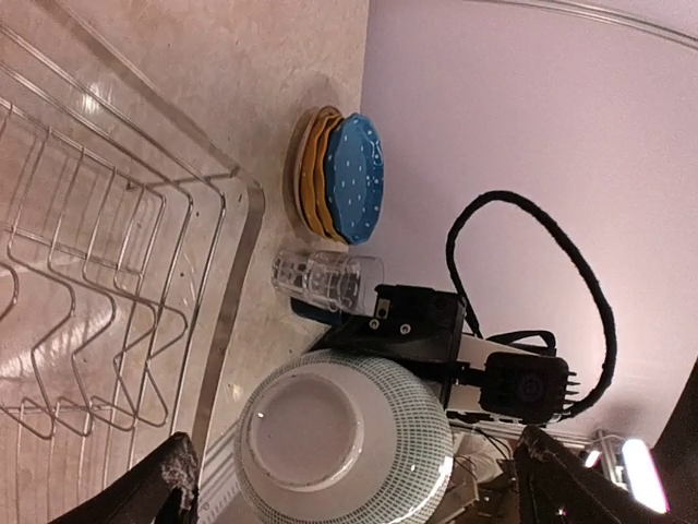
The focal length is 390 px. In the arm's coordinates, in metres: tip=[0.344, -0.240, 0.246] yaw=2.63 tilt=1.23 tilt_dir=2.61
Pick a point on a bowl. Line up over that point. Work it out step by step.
Bowl: at (345, 441)
Spot straight below the gripper: left of the picture
Offset right in the picture: about 0.029 m
Offset up in the picture: about -0.037 m
Picture right, in the arm's axes = (cos(yaw), sin(yaw)) = (cos(2.63), sin(2.63)) = (-0.872, 0.490)
Picture up, in the arm's axes = (-sin(yaw), cos(yaw)) = (-0.490, -0.872)
Move = offset right * picture right + offset up * picture up = 0.029 * (-0.872, 0.490) + (-0.037) * (-0.490, -0.872) = (-0.007, 0.046) m
Goal = tip + move = (0.344, -0.240) + (-0.007, 0.046) = (0.337, -0.194) m
Distance to move = sqrt((-0.007)^2 + 0.046^2) = 0.047 m
Lined up already (within 0.02 m)? 0.047 >= 0.02, so no
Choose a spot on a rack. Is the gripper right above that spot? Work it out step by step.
Rack: at (127, 212)
Spot straight below the gripper: left of the picture
Offset right in the picture: about 0.128 m
Offset up in the picture: about 0.004 m
Picture right, in the arm's axes = (cos(yaw), sin(yaw)) = (cos(2.63), sin(2.63)) = (-0.872, 0.490)
Picture up, in the arm's axes = (-sin(yaw), cos(yaw)) = (-0.490, -0.872)
Move = offset right * picture right + offset up * picture up = 0.128 * (-0.872, 0.490) + 0.004 * (-0.490, -0.872) = (-0.114, 0.059) m
Goal = tip + move = (0.344, -0.240) + (-0.114, 0.059) = (0.230, -0.181) m
Distance to move = sqrt((-0.114)^2 + 0.059^2) = 0.128 m
Lined up (within 0.02 m)? 0.128 >= 0.02, so no
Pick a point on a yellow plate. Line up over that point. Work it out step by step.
Yellow plate: at (319, 175)
Spot straight below the gripper: left of the picture
Offset right in the picture: about 0.387 m
Offset up in the picture: about -0.032 m
Picture right, in the arm's axes = (cos(yaw), sin(yaw)) = (cos(2.63), sin(2.63)) = (-0.872, 0.490)
Picture up, in the arm's axes = (-sin(yaw), cos(yaw)) = (-0.490, -0.872)
Move = offset right * picture right + offset up * picture up = 0.387 * (-0.872, 0.490) + (-0.032) * (-0.490, -0.872) = (-0.322, 0.218) m
Goal = tip + move = (0.344, -0.240) + (-0.322, 0.218) = (0.022, -0.022) m
Distance to move = sqrt((-0.322)^2 + 0.218^2) = 0.389 m
Lined up already (within 0.02 m)? 0.389 >= 0.02, so no
